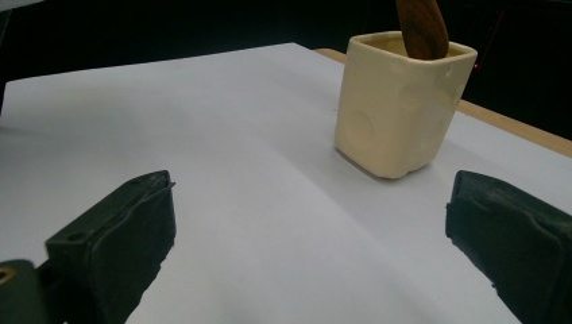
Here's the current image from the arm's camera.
The cream square cup seen at [402, 91] is roughly 96 mm across.
Looking through the camera, the brush handle seen at [424, 29] is about 220 mm away.
The cream square cup seen at [402, 91] has a depth from the camera of 213 mm.
